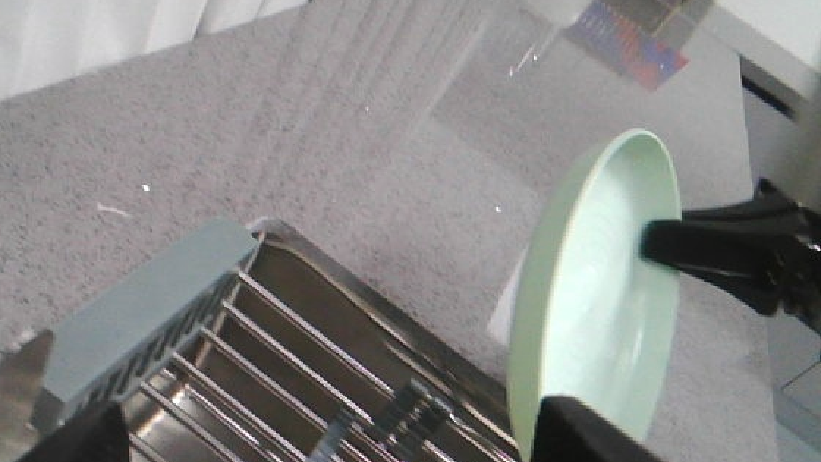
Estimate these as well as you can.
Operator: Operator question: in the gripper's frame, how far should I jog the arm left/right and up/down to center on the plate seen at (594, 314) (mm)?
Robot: right: 140 millimetres, then down: 90 millimetres
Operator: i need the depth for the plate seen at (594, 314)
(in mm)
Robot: about 381 millimetres
